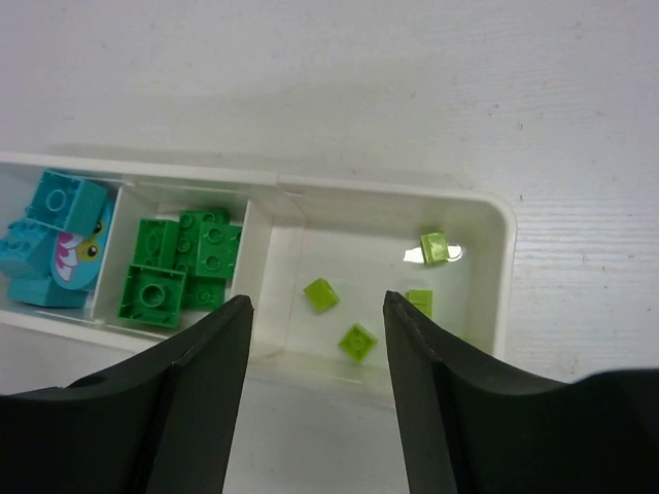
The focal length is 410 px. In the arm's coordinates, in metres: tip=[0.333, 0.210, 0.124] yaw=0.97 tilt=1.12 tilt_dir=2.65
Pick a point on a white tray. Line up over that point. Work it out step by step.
White tray: pixel (351, 234)
Where the gripper would land: (360, 318)
Gap right in the image ≈ -0.003 m
Gap up in the image ≈ 0.051 m
Image right, in the arm's axes = (cos(yaw), sin(yaw)) = (cos(0.97), sin(0.97)) = (0.565, 0.825)
Image up, in the arm's axes = (-sin(yaw), cos(yaw)) = (-0.825, 0.565)
Move = gap right · image right + gap up · image up = -0.003 · (0.565, 0.825) + 0.051 · (-0.825, 0.565) = (-0.044, 0.026) m
Goal = tip + move = (0.333, 0.210) + (-0.044, 0.026) = (0.289, 0.236) m
Length of the move = √((-0.044)² + 0.026²) = 0.051 m
Already lined up (within 0.02 m)? 0.051 ≥ 0.02, so no
